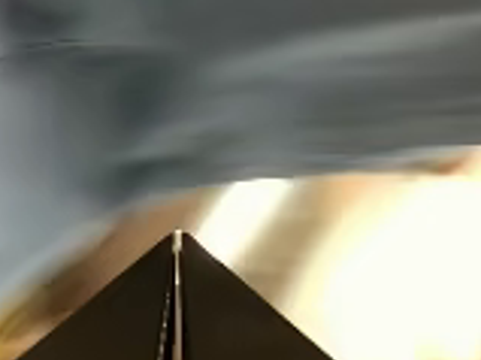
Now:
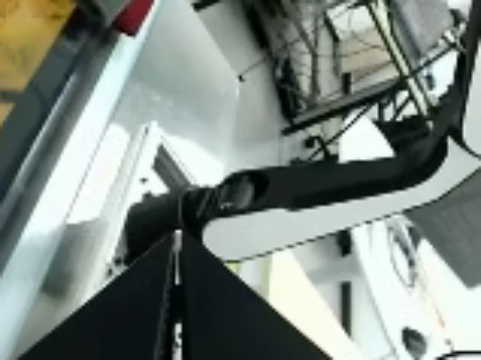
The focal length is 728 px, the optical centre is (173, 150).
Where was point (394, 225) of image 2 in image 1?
out of view
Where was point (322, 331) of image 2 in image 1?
out of view
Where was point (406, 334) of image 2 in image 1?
out of view
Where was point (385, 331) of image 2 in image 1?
out of view
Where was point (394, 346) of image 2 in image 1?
out of view
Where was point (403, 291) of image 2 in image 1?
out of view
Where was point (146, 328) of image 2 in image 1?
on the gripper
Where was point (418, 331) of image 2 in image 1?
out of view
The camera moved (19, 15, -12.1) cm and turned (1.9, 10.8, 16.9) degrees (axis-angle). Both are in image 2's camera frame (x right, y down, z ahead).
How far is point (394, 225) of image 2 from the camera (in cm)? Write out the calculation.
In image 1: out of view, so can't triangulate
Depth by eye ~ 186.5 cm
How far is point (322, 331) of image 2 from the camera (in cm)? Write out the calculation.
In image 1: out of view, so can't triangulate
Depth by eye ~ 114.2 cm
